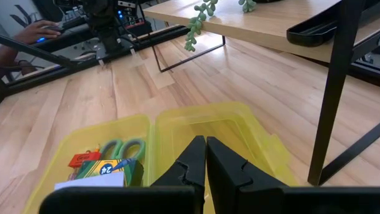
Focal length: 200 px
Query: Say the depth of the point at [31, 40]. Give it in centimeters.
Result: 86.8 centimeters
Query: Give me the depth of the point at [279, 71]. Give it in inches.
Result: 16.0 inches
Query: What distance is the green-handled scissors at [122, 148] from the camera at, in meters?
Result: 0.303 meters
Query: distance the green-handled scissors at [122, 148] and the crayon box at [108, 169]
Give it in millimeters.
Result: 66 millimeters
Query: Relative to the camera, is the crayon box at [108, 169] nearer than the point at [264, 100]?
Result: yes
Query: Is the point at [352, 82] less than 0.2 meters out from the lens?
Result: no
